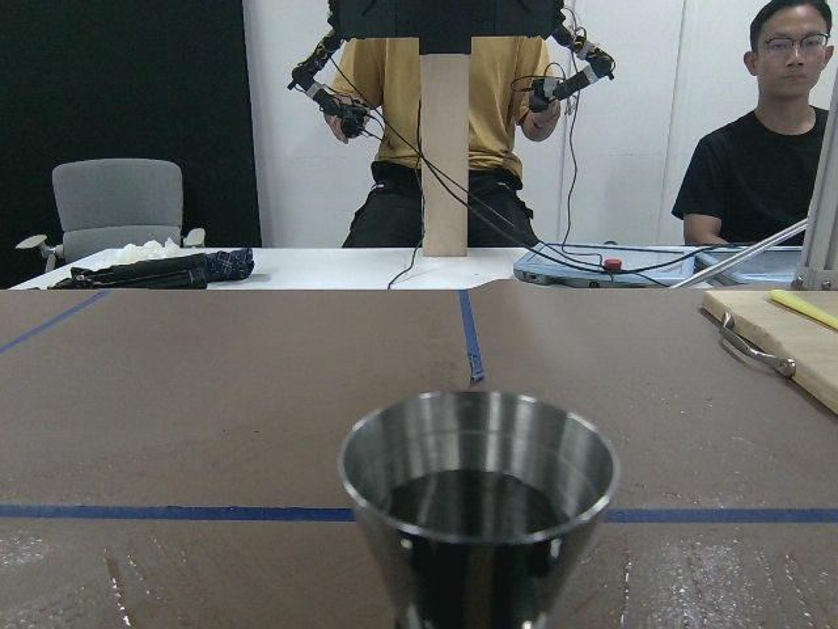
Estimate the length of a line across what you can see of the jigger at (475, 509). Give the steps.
Actual size ≈ 7.8 cm
Edges: (354, 509), (604, 509)
Size in pixels = 604 - 354 = 250 px
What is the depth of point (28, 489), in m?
0.327
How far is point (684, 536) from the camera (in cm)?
28.6
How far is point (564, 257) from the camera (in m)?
1.126
